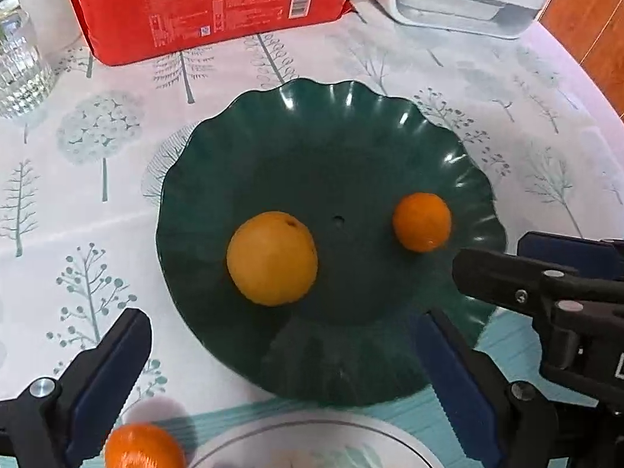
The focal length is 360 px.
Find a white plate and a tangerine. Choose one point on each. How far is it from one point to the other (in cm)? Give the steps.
White plate: pixel (364, 460), depth ≈ 18.5 cm
Tangerine: pixel (421, 221), depth ≈ 22.1 cm
Gap in the image plane ≈ 15.3 cm
Depth gap = 22.1 - 18.5 = 3.6 cm
Distance = √(gap in the image plane² + depth gap²) = √(15.3² + 3.6²) = 15.7 cm
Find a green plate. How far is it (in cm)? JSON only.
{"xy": [317, 122], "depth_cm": 28.3}
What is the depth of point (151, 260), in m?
0.238
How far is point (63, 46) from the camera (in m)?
0.342
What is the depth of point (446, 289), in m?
0.228
